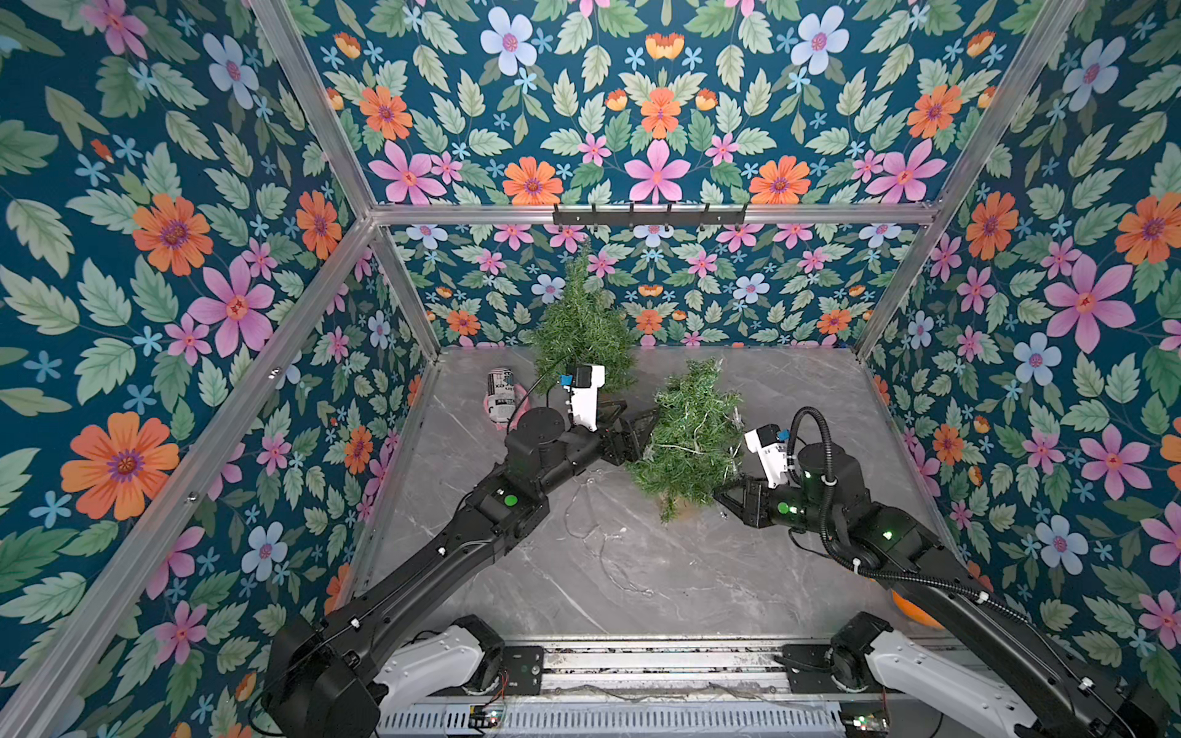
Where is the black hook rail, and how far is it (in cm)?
(668, 217), 93.3 cm
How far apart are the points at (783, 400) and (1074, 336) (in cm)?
53.3
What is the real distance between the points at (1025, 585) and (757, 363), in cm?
68.3
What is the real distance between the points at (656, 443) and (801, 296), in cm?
67.1
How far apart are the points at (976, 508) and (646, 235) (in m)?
0.88
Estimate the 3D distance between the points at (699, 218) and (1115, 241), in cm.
63.0
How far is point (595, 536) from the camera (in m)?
0.90
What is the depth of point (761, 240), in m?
1.02
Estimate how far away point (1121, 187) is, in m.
0.63
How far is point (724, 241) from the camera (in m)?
1.02
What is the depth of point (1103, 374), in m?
0.65
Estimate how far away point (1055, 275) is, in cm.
71.6
